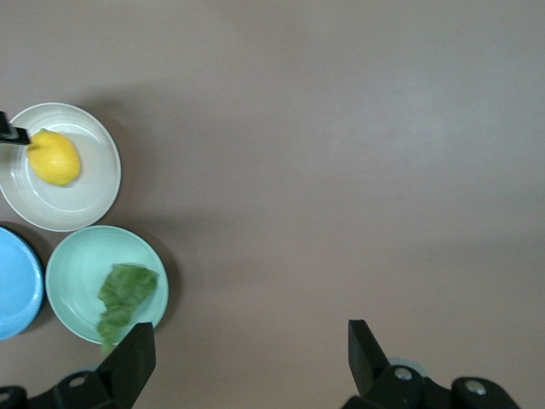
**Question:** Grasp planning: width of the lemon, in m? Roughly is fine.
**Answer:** 0.07

